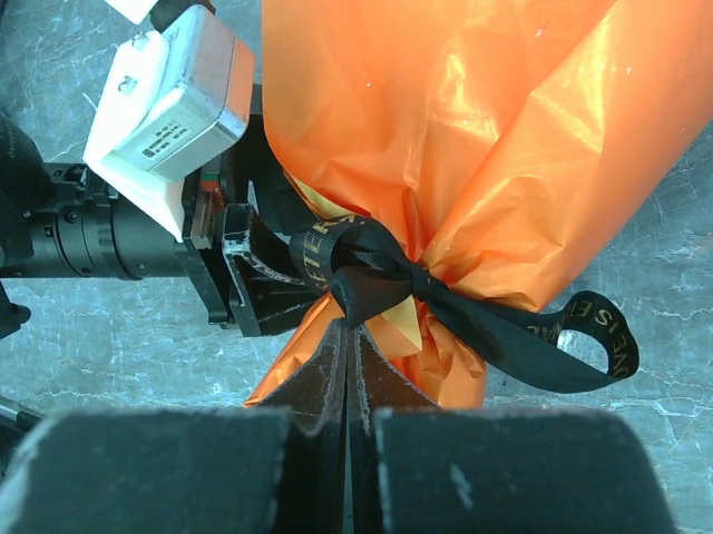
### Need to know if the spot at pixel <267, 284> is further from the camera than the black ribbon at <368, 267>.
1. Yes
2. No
1. Yes

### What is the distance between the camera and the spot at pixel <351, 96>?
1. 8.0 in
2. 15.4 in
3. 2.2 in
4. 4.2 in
1. 8.0 in

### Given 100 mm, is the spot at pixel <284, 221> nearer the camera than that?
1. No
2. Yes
1. No

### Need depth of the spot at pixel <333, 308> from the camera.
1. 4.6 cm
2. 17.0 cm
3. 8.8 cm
2. 17.0 cm

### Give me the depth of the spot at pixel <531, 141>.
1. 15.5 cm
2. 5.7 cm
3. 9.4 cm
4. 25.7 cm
1. 15.5 cm

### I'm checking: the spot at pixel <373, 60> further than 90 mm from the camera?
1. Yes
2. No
1. Yes

